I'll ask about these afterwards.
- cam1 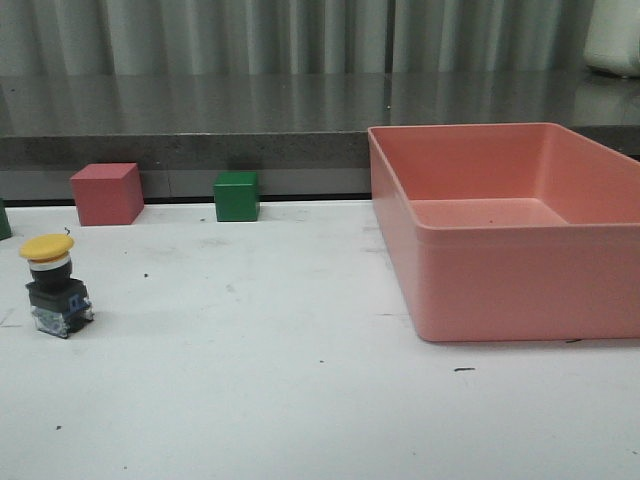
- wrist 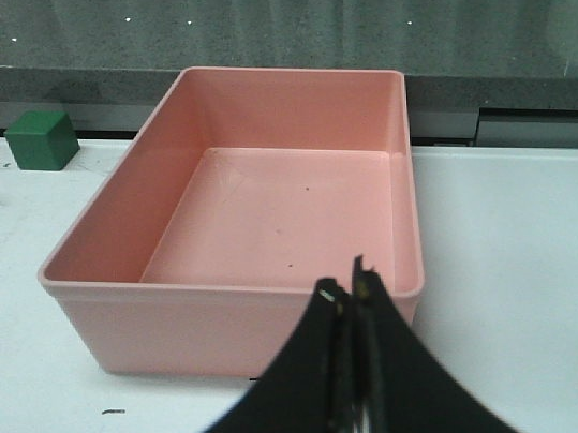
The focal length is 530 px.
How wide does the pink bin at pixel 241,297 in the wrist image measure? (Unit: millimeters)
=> Maybe 238 millimetres.
